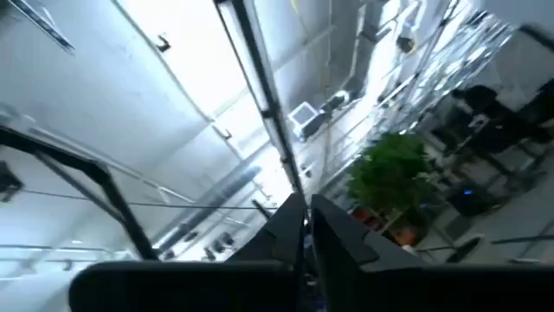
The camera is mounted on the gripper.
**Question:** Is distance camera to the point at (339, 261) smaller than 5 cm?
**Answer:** no

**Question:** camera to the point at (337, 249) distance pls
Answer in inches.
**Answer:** 2.8 in

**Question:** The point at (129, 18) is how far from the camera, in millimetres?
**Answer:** 1521 mm

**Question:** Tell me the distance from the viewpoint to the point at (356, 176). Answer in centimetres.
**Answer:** 71.8 cm

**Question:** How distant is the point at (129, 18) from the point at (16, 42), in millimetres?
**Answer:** 521 mm

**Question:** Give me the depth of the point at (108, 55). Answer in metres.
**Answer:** 1.591 m

